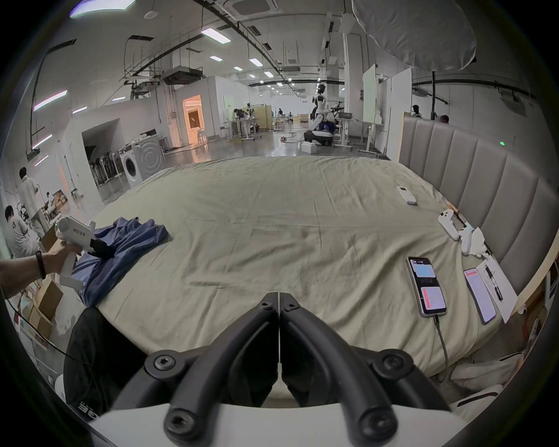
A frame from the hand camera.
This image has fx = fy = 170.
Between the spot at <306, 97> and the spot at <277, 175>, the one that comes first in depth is the spot at <277, 175>.
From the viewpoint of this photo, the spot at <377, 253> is 33.4 centimeters away.
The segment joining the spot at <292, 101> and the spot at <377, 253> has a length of 734.0 centimeters.
